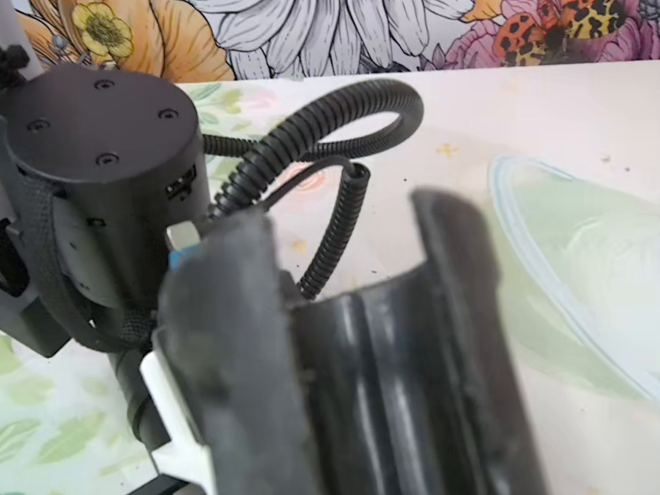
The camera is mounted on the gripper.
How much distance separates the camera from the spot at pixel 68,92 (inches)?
About 7.3 in.
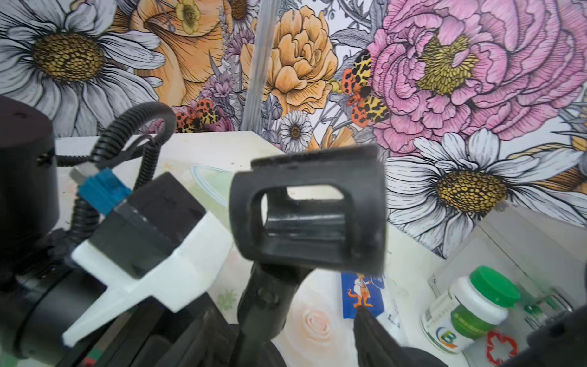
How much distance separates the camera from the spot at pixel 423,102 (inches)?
About 17.7 in.
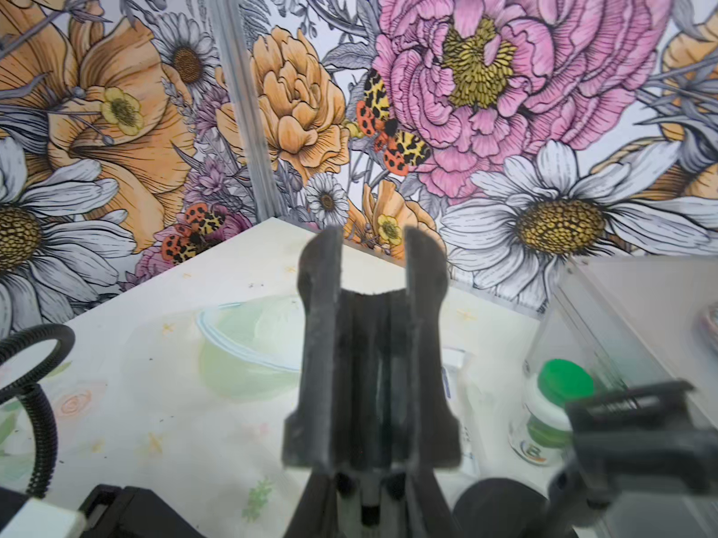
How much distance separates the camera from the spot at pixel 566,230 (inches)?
About 16.2 in.
